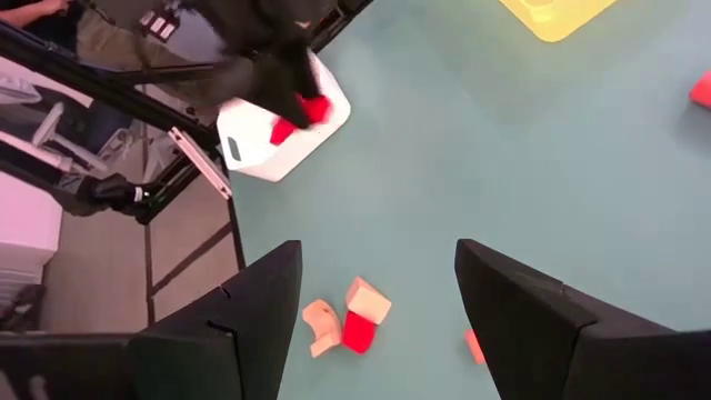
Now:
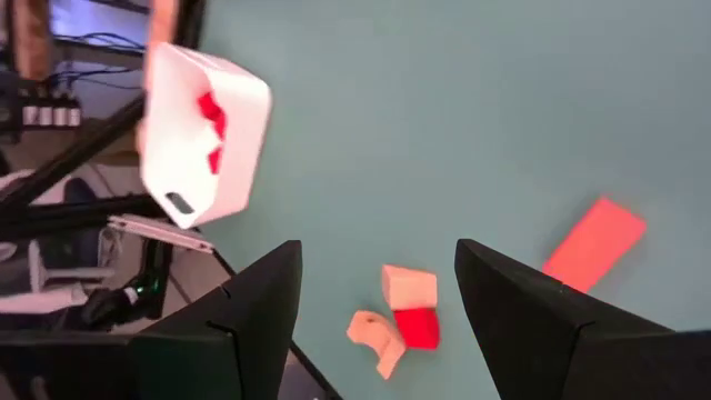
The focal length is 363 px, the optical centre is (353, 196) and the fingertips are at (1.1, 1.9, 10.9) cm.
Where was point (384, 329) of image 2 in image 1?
[332, 321]
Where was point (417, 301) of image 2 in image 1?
[368, 313]
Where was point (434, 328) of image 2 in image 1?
[369, 338]
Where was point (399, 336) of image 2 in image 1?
[340, 331]
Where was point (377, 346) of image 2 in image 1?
[319, 331]
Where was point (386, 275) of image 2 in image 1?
[357, 283]
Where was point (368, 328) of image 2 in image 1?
[320, 315]
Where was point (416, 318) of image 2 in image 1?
[361, 323]
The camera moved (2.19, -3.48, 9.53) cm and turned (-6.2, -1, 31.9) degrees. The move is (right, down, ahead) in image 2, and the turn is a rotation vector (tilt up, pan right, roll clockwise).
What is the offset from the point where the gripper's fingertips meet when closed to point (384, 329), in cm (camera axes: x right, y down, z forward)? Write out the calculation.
Same point in image 1: (332, 321)
Lens distortion: small
With the camera's turn undone = (332, 321) rotated by (6.2, 1, -31.9) degrees = (395, 271)
Disparity in y = 271 - 329 = -58 px
Pixels from centre = 271 - 196 = 75 px
Depth = (focal length * move down - pixels from centre * move ahead) / disparity = (363 * (-3.48) - 75 * 9.53) / (-58) = (-1263.24 - 714.75) / (-58) = -1977.99 / (-58) = 34.1 cm
Right of the camera = (x - centre x) * depth / focal length = (384 - 353) * 34.1 / 363 = 2.9 cm
Down from the camera = (y - centre y) * depth / focal length = (329 - 196) * 34.1 / 363 = 12.5 cm
From the fingertips = (right, down, depth) - fingertips = (2.9, 12.5, 34.1) - (1.1, 1.9, 10.9) = (1.8, 10.6, 23.2) cm
Is that point where the fingertips would close? no
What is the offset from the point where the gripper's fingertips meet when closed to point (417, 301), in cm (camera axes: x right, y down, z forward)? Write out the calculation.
Same point in image 1: (368, 313)
Lens distortion: small
With the camera's turn undone = (368, 313) rotated by (6.2, 1, -31.9) degrees = (421, 247)
Disparity in y = 247 - 301 = -54 px
Pixels from centre = 247 - 196 = 51 px
Depth = (focal length * move down - pixels from centre * move ahead) / disparity = (363 * (-3.48) - 51 * 9.53) / (-54) = (-1263.24 - 486.03) / (-54) = -1749.27 / (-54) = 32.4 cm
Right of the camera = (x - centre x) * depth / focal length = (417 - 353) * 32.4 / 363 = 5.7 cm
Down from the camera = (y - centre y) * depth / focal length = (301 - 196) * 32.4 / 363 = 9.4 cm
From the fingertips = (right, down, depth) - fingertips = (5.7, 9.4, 32.4) - (1.1, 1.9, 10.9) = (4.6, 7.5, 21.5) cm
Is that point where the fingertips would close? no
